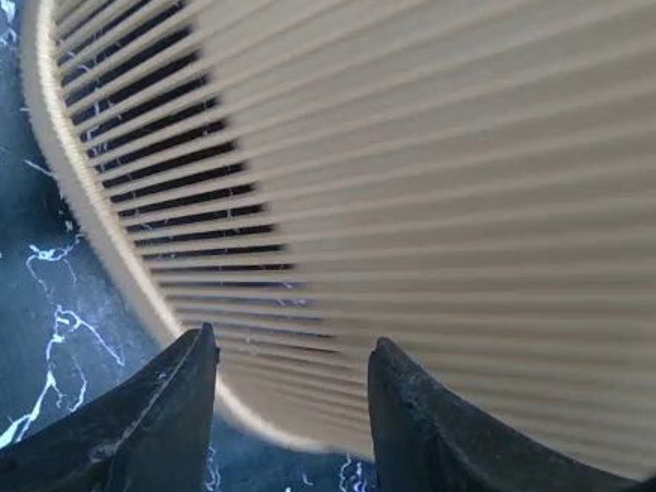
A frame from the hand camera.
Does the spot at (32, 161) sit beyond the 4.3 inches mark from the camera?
Yes.
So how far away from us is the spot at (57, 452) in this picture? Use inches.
3.1 inches.
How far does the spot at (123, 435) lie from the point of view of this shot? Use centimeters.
8.5 centimeters.
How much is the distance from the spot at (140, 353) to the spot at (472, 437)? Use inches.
9.5 inches.
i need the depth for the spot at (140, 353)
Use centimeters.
30.3 centimeters.
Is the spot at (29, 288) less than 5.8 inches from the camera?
No.
